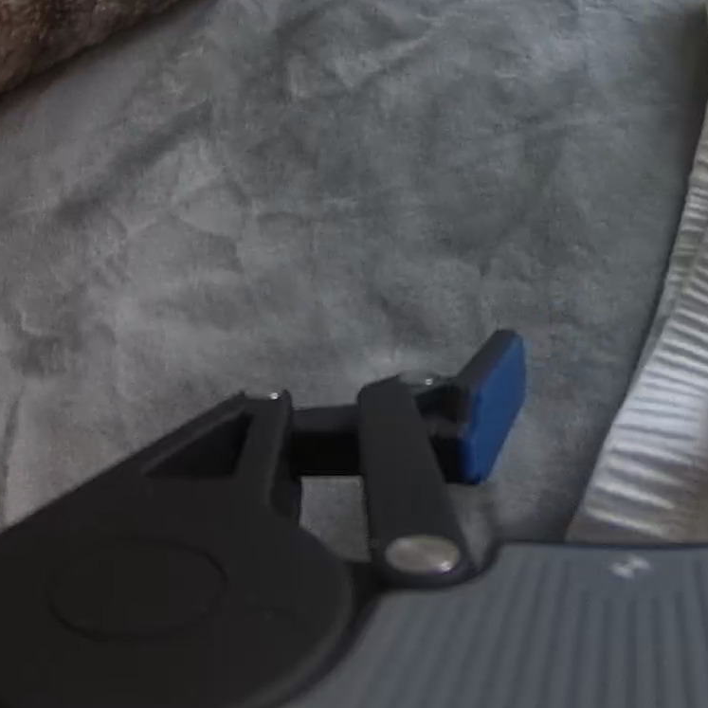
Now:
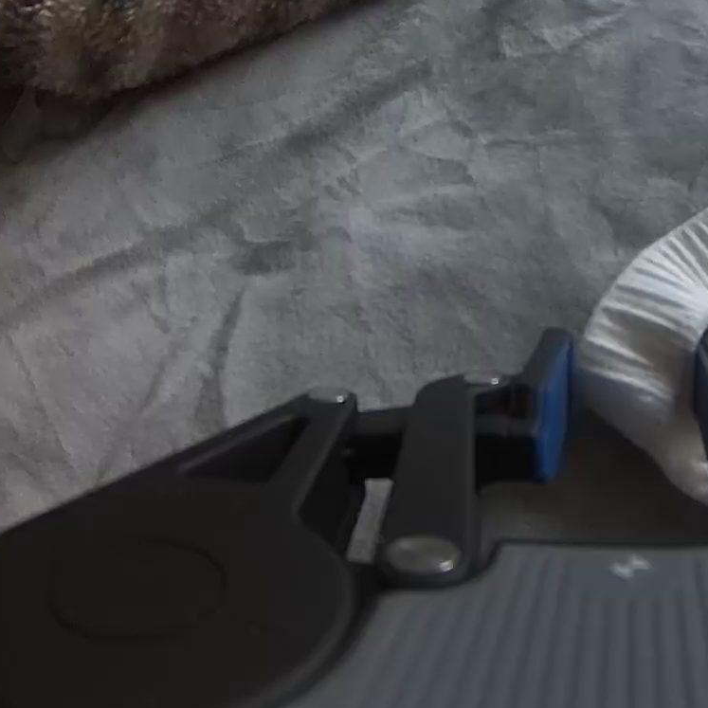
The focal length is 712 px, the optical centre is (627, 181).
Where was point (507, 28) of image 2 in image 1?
[297, 59]
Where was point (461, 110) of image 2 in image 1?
[238, 167]
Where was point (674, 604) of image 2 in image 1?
on the gripper
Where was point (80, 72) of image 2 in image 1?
out of view
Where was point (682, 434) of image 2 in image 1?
hidden
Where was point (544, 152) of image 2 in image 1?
[319, 227]
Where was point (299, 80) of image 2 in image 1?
[76, 126]
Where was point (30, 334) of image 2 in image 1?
out of view
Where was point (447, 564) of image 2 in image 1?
on the gripper
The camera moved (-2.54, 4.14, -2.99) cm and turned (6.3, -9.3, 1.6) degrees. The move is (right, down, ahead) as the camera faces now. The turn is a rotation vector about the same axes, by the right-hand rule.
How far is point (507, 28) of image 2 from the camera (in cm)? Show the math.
Same point in image 1: (297, 59)
Lens distortion: too large to triangulate
Depth by eye ~ 24.6 cm
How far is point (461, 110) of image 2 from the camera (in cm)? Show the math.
Same point in image 1: (238, 167)
Lens distortion: too large to triangulate
Depth by eye ~ 21.7 cm
